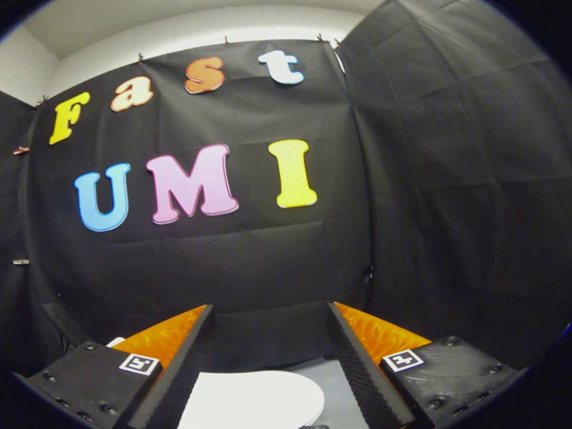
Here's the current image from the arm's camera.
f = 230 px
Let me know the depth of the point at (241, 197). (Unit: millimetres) 848 mm from the camera.
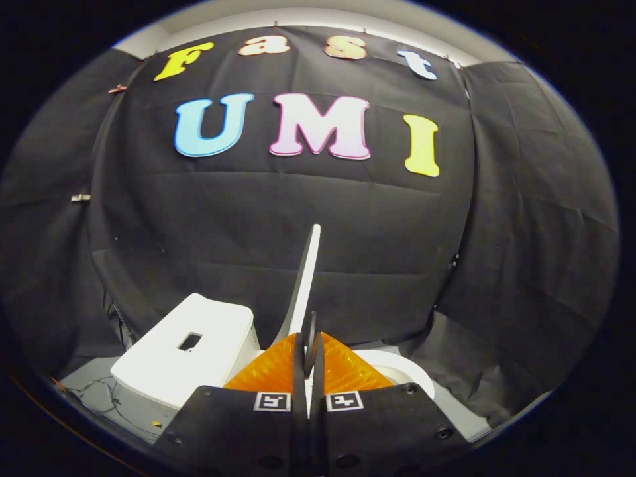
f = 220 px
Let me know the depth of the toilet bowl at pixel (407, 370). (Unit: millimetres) 420 mm from the camera.
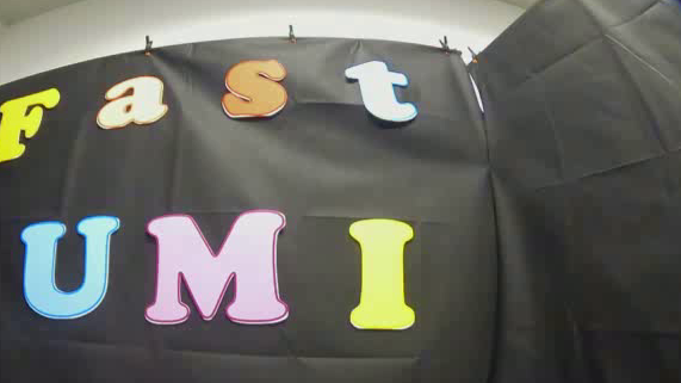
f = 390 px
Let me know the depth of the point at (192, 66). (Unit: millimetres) 1204 mm from the camera.
